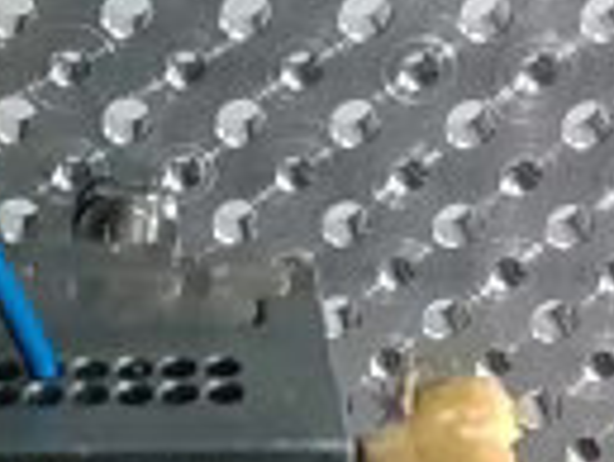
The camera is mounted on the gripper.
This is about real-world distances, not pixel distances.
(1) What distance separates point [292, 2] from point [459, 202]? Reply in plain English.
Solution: The actual distance between point [292, 2] and point [459, 202] is close to 5.0 cm.
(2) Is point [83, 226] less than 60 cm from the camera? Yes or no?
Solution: Yes.
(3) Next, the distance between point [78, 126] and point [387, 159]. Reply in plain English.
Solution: The distance of point [78, 126] from point [387, 159] is about 5.5 cm.
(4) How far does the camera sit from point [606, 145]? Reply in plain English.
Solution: Relative to the camera, point [606, 145] sits at a depth of 26.2 cm.
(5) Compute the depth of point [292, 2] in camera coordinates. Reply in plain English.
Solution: The distance from the camera to point [292, 2] is 24.3 cm.
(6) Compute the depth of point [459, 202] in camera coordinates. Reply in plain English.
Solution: In camera coordinates, point [459, 202] has a depth of 26.5 cm.
